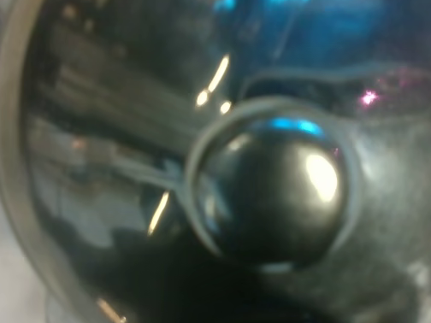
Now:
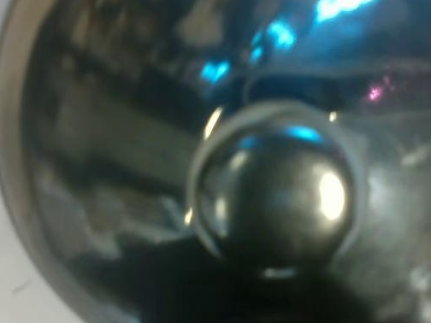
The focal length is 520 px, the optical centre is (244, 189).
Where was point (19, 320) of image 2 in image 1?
out of view
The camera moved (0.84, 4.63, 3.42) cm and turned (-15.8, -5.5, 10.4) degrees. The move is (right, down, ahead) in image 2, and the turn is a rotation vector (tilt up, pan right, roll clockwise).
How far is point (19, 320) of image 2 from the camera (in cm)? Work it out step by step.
Match in image 1: out of view, so can't triangulate
Depth by eye ≈ 31.6 cm
